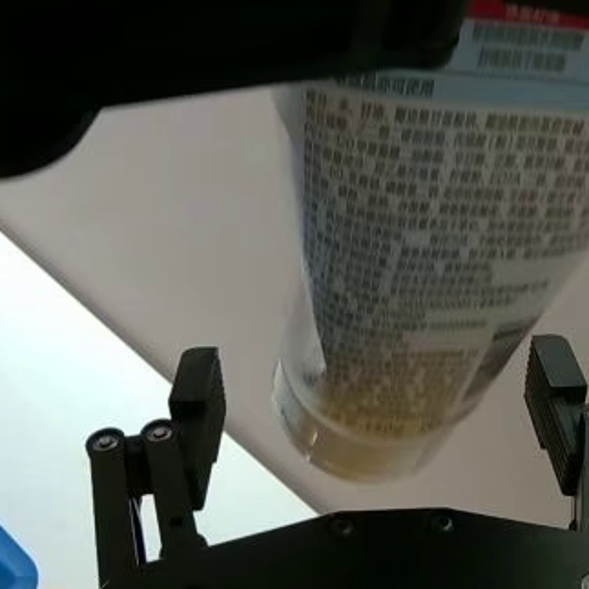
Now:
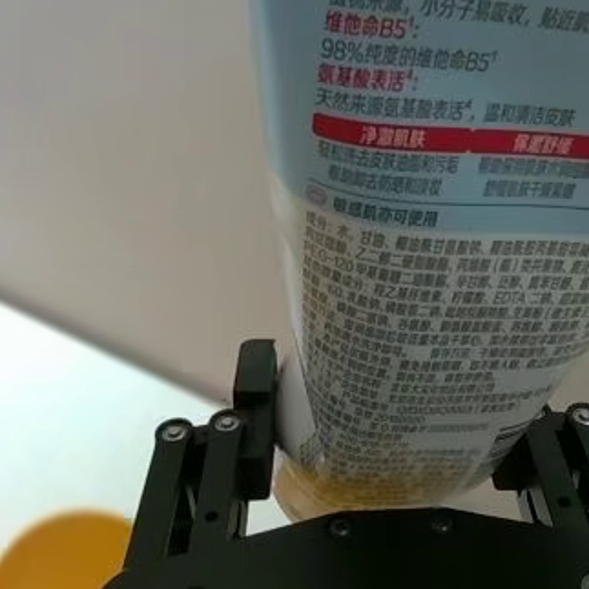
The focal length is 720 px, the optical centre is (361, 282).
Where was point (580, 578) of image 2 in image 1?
on the gripper
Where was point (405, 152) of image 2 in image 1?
moved
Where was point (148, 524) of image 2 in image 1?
on the gripper
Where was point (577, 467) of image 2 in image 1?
on the gripper
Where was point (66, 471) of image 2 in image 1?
out of view
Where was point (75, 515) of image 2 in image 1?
out of view
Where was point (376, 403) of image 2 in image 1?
on the gripper
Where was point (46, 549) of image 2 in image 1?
out of view
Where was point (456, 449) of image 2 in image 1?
on the gripper
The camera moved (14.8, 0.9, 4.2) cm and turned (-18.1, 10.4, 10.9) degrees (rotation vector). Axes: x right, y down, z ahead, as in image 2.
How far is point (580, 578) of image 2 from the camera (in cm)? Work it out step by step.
Same point in image 1: it moves with the camera, so can't triangulate
Depth ~ 10.8 cm
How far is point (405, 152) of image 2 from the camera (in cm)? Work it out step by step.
Same point in image 1: it moved, so can't triangulate
Depth ~ 8.0 cm
